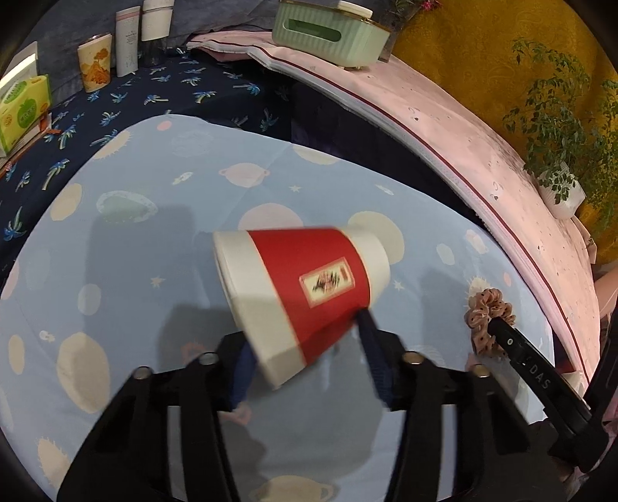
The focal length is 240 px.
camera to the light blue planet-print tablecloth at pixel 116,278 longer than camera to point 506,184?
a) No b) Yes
a
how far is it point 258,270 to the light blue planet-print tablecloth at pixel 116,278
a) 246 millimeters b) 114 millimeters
b
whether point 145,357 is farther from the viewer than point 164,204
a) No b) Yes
a
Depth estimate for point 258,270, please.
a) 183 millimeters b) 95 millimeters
b
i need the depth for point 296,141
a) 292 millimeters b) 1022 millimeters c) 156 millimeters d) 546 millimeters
d
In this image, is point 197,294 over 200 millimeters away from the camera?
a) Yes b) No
b
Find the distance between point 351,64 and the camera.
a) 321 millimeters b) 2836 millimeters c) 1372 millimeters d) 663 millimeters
a
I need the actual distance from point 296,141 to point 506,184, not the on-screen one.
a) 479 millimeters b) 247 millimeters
a
